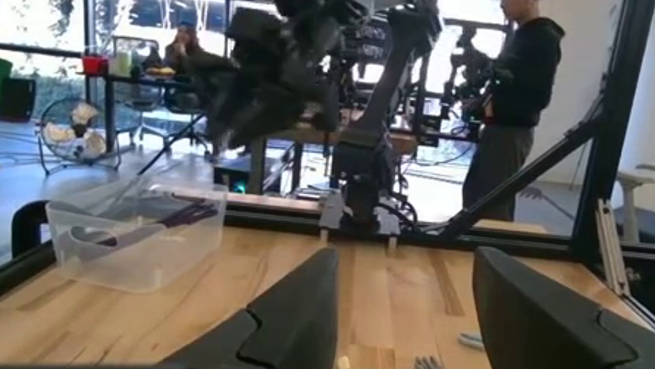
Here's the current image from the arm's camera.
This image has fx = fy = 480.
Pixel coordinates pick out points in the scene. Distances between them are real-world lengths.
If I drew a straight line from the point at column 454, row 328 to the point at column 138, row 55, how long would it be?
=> about 12.2 feet
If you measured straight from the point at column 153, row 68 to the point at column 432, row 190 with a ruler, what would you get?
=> about 7.5 feet
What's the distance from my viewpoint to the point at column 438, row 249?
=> about 2.4 feet
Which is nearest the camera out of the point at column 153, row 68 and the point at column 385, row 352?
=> the point at column 385, row 352
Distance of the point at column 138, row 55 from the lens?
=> about 12.2 feet
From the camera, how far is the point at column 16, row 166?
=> about 13.0 feet
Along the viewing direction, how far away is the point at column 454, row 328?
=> about 1.7 feet
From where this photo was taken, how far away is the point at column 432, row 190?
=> about 10.5 feet
